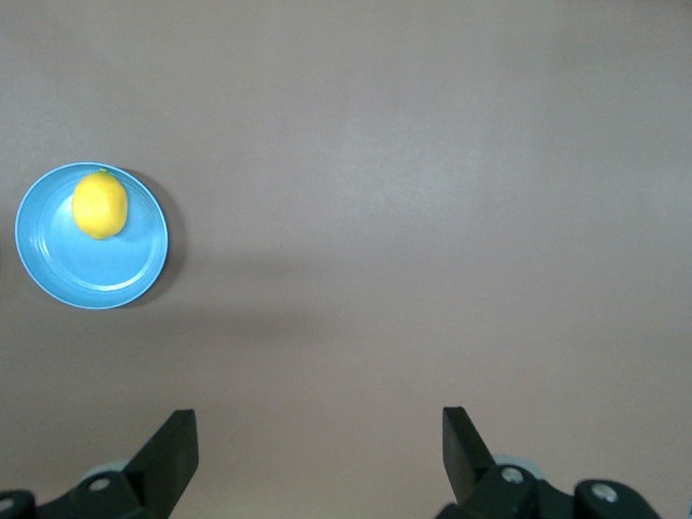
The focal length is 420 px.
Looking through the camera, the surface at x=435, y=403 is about twenty-five inches away.
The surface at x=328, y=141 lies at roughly twenty-three inches from the camera.
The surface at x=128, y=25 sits twenty-two inches from the camera.
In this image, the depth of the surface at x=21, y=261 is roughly twenty-three inches.
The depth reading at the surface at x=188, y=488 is twenty-five inches.
